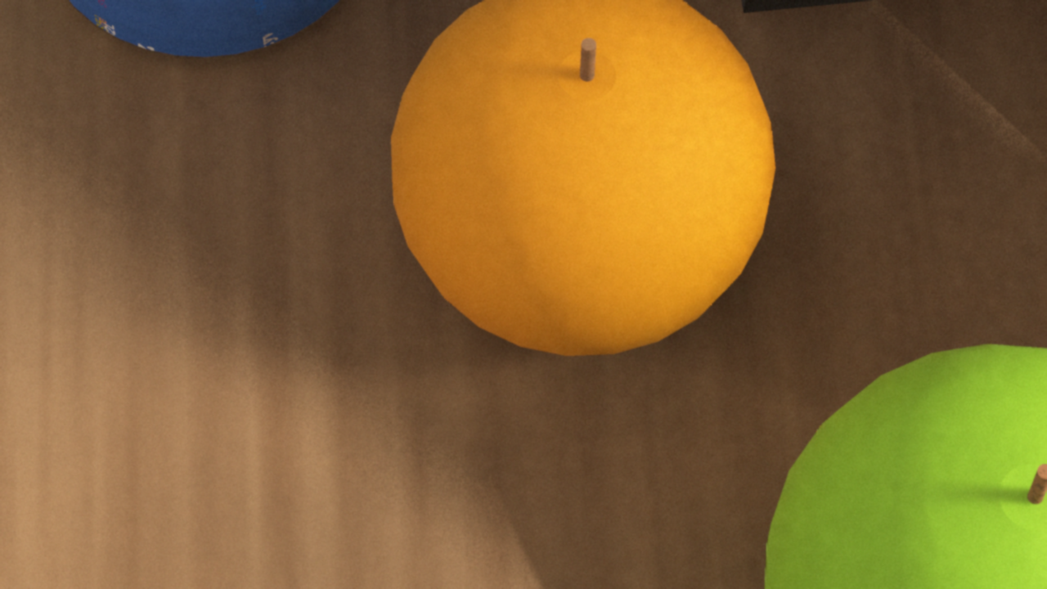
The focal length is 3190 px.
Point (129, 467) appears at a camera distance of 0.57m.
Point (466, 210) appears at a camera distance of 0.54m.
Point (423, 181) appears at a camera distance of 0.55m.
